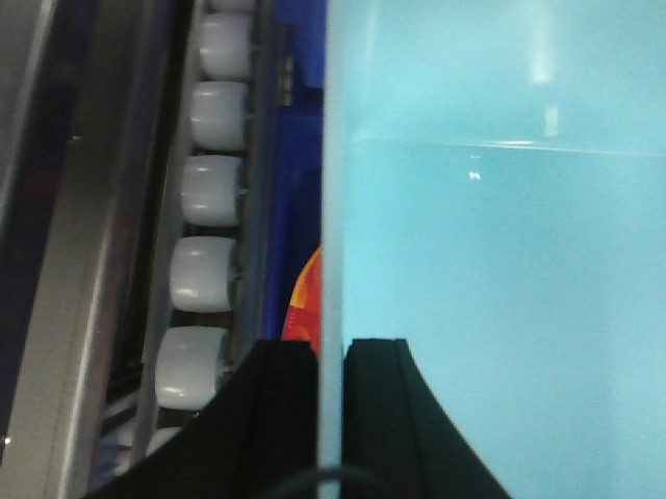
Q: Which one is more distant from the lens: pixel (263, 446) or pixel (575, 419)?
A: pixel (575, 419)
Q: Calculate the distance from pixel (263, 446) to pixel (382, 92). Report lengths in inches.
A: 6.2in
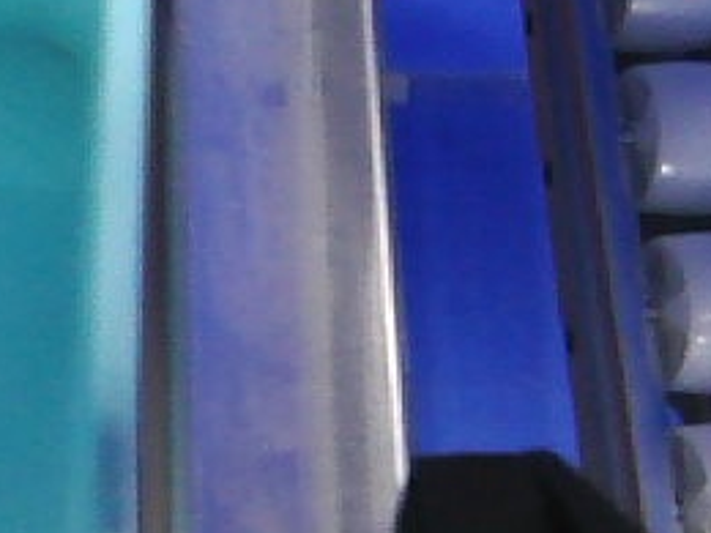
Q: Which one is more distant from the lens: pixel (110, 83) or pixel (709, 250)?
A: pixel (709, 250)
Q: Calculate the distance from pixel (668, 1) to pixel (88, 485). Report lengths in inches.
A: 6.6in
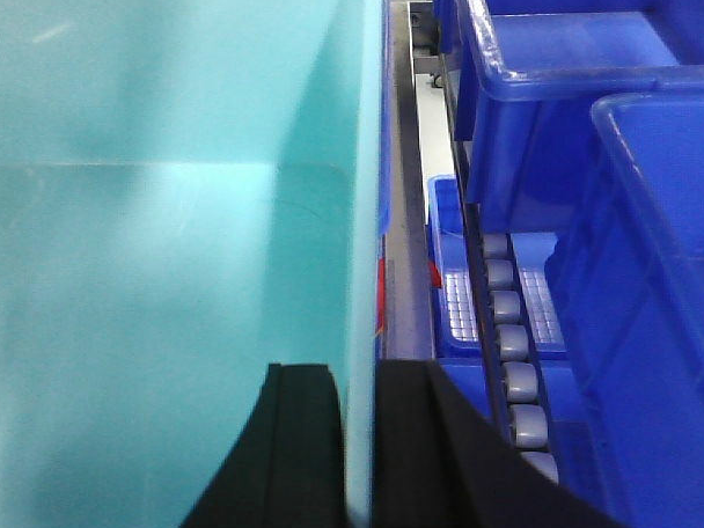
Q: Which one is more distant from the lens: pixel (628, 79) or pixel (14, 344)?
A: pixel (628, 79)
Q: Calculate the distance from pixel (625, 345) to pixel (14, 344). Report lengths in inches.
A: 12.9in
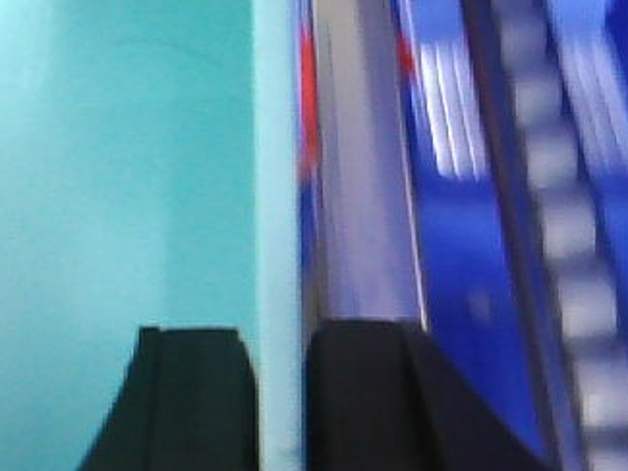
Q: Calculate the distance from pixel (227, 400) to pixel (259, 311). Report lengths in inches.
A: 0.6in
